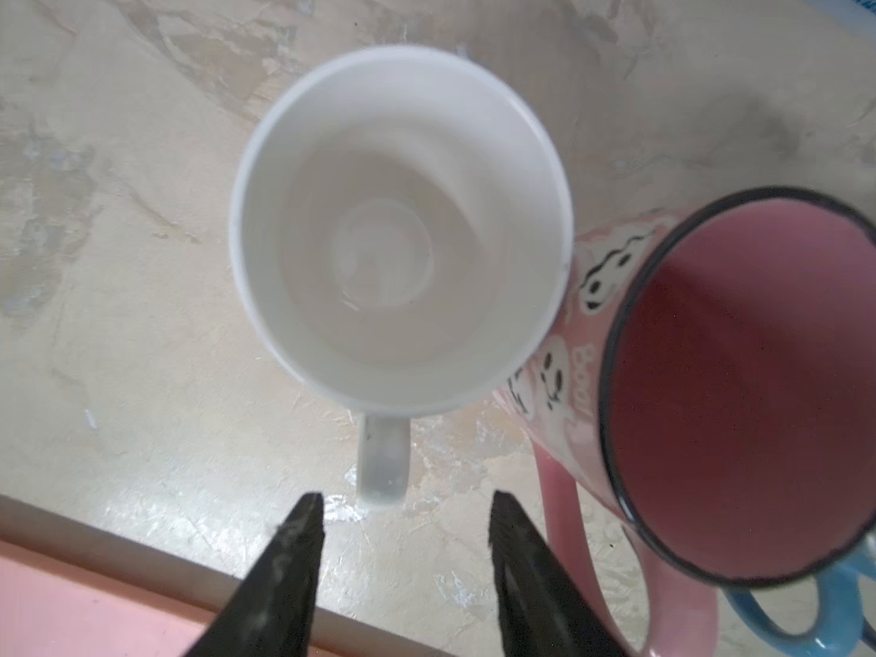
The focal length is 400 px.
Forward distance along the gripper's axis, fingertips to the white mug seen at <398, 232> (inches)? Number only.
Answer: 4.8
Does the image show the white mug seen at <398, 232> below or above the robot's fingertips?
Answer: Above.
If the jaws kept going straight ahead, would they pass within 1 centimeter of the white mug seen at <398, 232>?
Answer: Nope.
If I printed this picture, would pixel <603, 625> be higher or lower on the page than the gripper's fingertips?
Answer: Lower.
